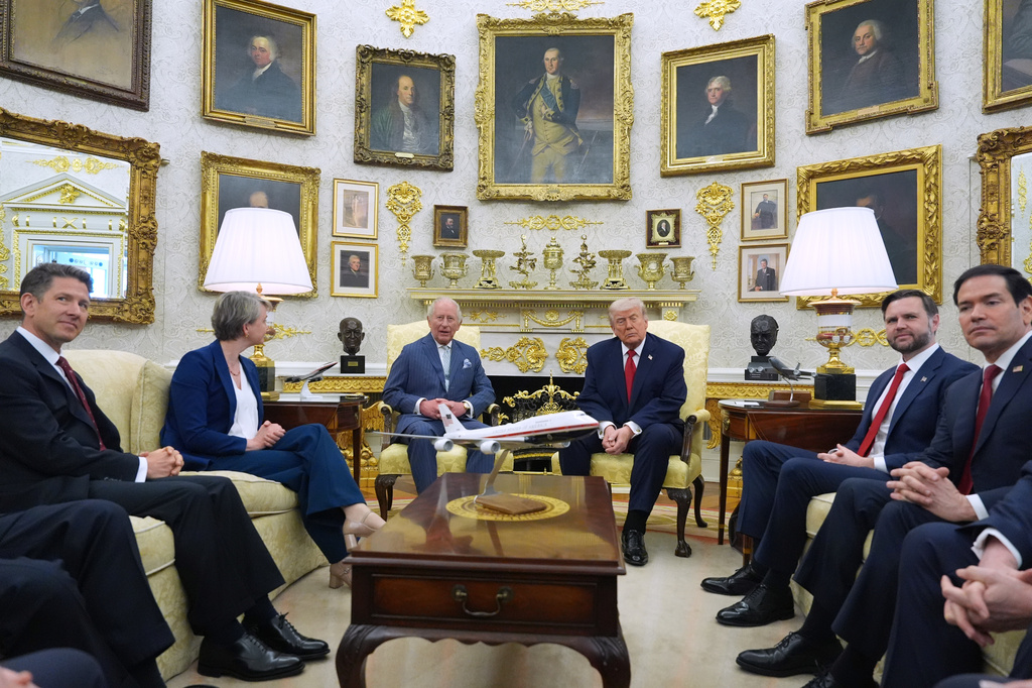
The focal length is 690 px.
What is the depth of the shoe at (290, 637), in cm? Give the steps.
Opposite edges: (247, 618), (313, 661)
Real size across the view ≈ 25.5 cm
Size in pixels = sqrt((313 - 247)^2 + (661 - 618)^2) = 79 px
Depth = focal length * real size / size in pixels = 690 * 25.5 / 79 = 222.7 cm
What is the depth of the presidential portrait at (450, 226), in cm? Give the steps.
Opposite edges: (450, 205), (450, 247)
Real size across the view ≈ 34.6 cm
Size in pixels = 247 - 205 = 42 px
Depth = focal length * real size / size in pixels = 690 * 34.6 / 42 = 568.4 cm
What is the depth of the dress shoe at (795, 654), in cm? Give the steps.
Opposite edges: (736, 659), (842, 650)
Real size across the view ≈ 32.5 cm
Size in pixels = sqrt((842 - 736)^2 + (659 - 650)^2) = 106 px
Depth = focal length * real size / size in pixels = 690 * 32.5 / 106 = 211.6 cm
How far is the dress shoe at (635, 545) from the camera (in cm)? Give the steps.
Opposite edges: (630, 529), (637, 566)
Real size across the view ≈ 18.3 cm
Size in pixels = sqrt((637 - 630)^2 + (566 - 529)^2) = 38 px
Depth = focal length * real size / size in pixels = 690 * 18.3 / 38 = 332.3 cm
